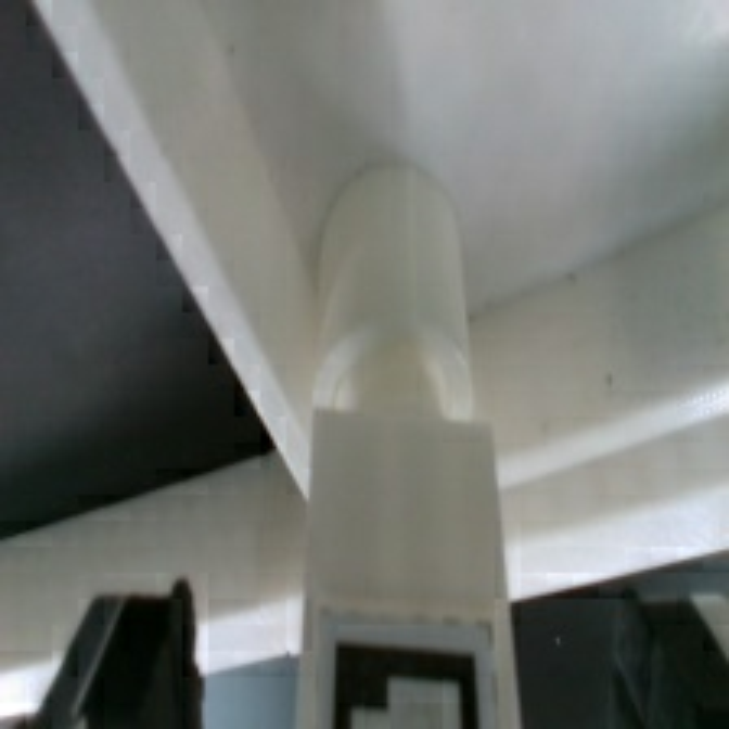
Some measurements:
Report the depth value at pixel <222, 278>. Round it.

9 centimetres.

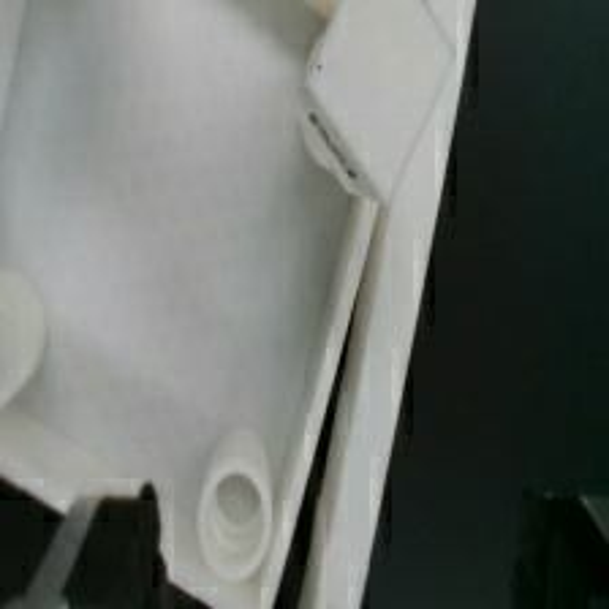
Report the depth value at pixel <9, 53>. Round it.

19 centimetres.

